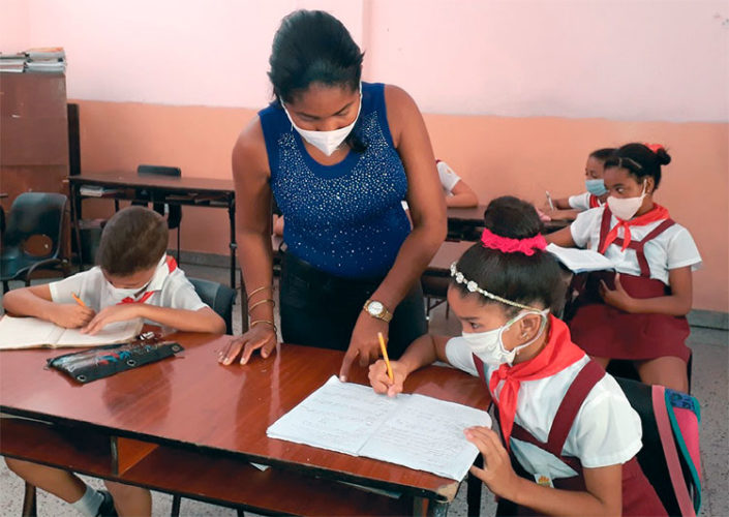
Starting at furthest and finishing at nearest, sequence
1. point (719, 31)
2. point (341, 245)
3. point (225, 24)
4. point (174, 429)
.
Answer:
point (225, 24)
point (719, 31)
point (341, 245)
point (174, 429)

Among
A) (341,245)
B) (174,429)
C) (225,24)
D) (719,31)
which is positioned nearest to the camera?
(174,429)

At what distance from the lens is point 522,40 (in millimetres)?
4410

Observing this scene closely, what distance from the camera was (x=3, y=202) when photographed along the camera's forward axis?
4.93 meters

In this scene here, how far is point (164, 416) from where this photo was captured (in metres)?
1.15

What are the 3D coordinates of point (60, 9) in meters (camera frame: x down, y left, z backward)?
(-2.01, 2.46, -5.59)

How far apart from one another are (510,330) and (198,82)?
457cm

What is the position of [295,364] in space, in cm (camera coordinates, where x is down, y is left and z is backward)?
(22, 14, -140)

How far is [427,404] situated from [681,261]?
5.00 feet

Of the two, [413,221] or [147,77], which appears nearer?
[413,221]

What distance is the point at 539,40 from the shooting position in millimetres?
4375

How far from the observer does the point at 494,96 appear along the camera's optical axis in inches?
179

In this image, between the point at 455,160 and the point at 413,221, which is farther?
the point at 455,160

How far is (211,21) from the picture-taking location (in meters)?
5.17

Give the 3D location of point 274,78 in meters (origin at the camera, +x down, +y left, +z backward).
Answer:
(-0.32, 0.16, -1.22)

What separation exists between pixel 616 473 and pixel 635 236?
1.52 meters

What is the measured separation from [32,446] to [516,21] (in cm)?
395

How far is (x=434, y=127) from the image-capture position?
15.4ft

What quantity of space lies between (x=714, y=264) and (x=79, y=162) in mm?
4737

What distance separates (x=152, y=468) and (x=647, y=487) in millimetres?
865

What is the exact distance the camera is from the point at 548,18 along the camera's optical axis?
14.2ft

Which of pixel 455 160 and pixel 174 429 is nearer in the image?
pixel 174 429

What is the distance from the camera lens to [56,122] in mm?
4934
